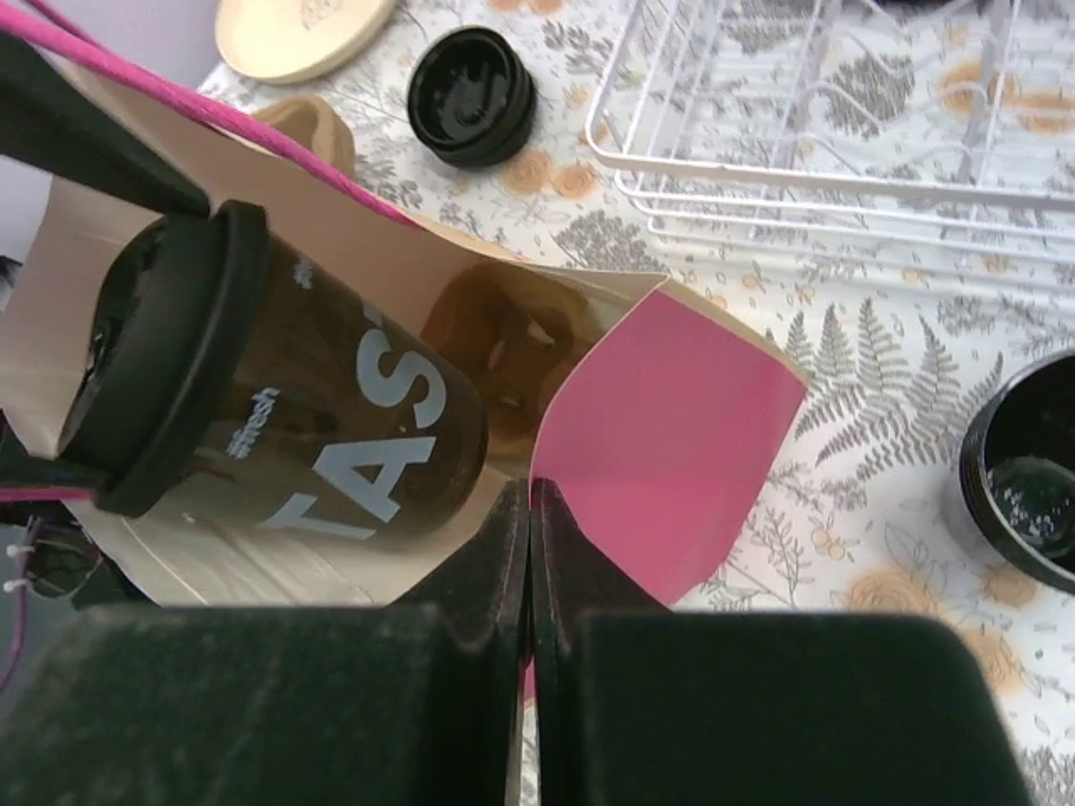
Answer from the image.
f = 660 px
Before the grasp: does the round black lid at pixel (472,96) fit within a 0.19 meters grip aperture? Reply YES or NO. -> YES
What's the z-distance of the round black lid at pixel (472,96) from the camera (meters)? -> It's about 0.474 meters away.
Range to the cup at pixel (252,395) (meters)? -> 0.154 meters from the camera.
